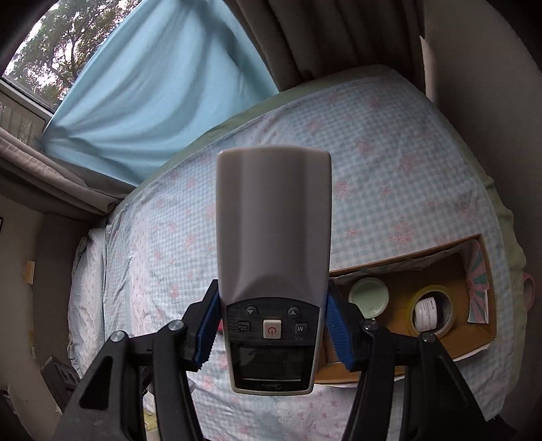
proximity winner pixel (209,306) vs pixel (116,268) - Pixel (209,306).
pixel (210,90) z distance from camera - 728 millimeters.
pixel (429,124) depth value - 345 millimeters.
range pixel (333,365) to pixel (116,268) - 979 millimeters.
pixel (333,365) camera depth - 303 millimeters.
